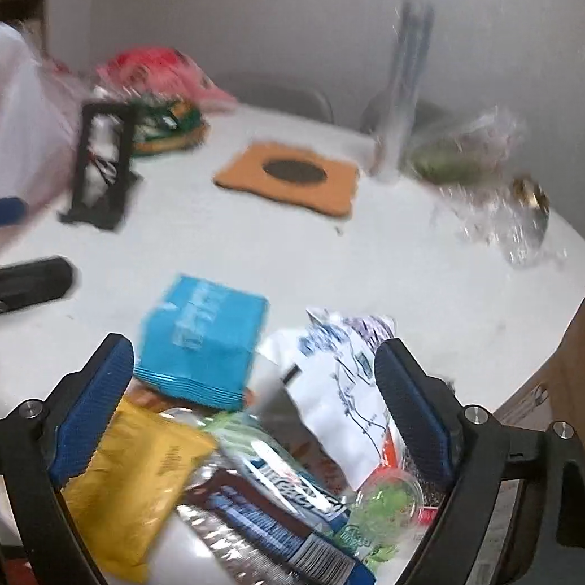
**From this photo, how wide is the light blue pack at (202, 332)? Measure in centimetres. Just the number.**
7.0

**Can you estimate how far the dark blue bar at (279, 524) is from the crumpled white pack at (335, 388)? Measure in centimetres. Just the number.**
7.8

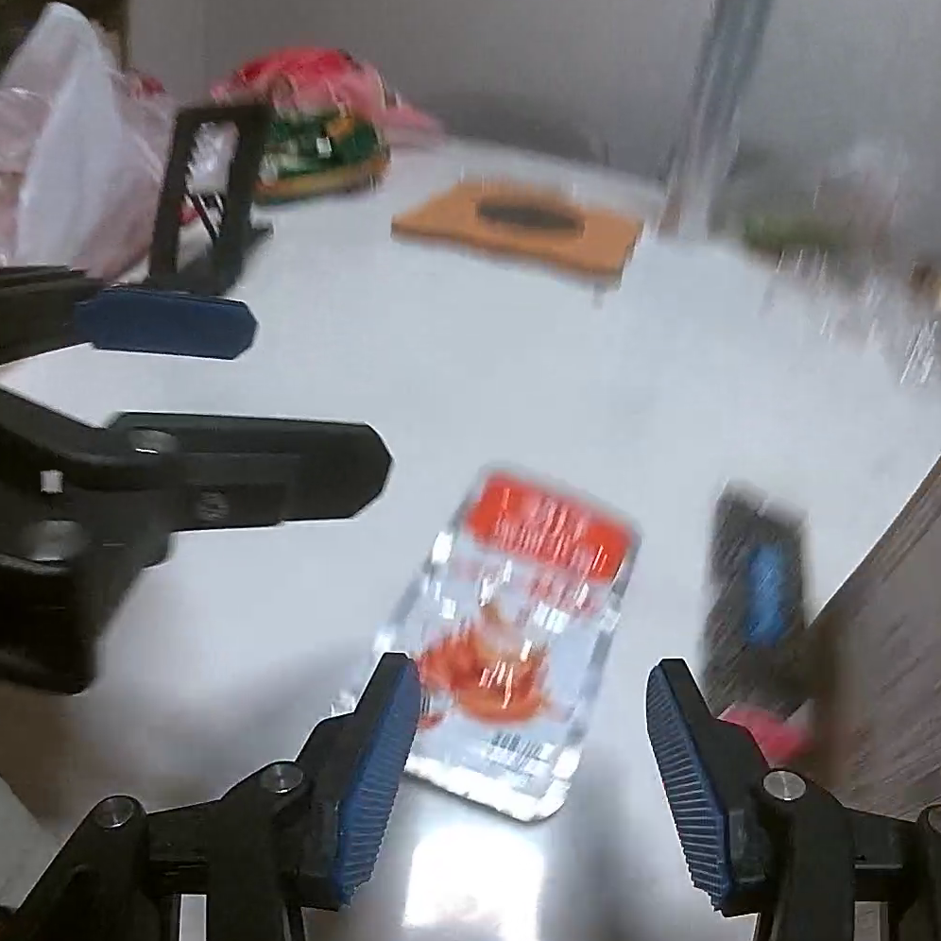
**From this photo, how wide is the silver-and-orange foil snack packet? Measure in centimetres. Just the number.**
7.1

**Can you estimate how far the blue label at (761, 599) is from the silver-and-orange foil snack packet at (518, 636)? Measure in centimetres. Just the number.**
9.2

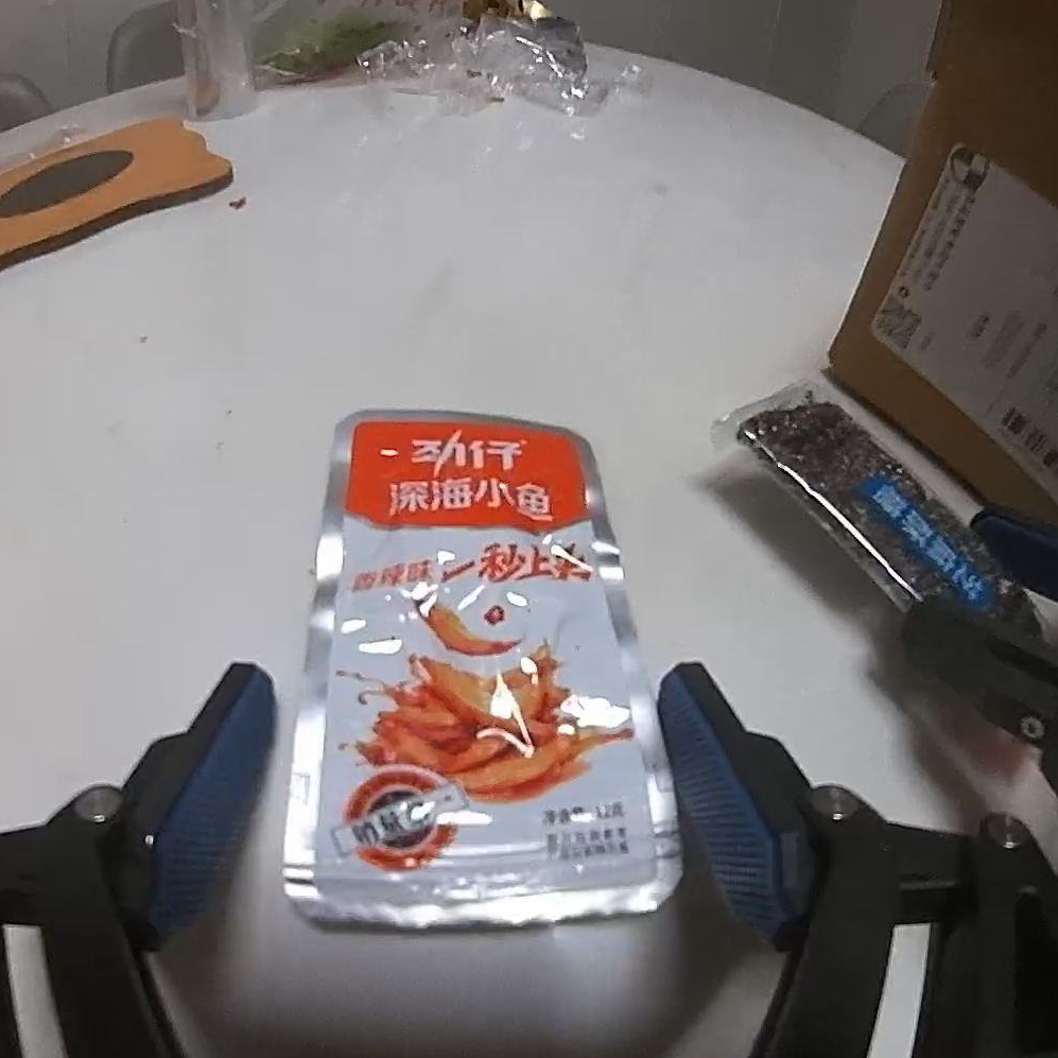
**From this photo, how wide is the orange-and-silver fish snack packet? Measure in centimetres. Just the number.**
7.0

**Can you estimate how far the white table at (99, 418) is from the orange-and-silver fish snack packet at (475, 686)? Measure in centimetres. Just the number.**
14.2

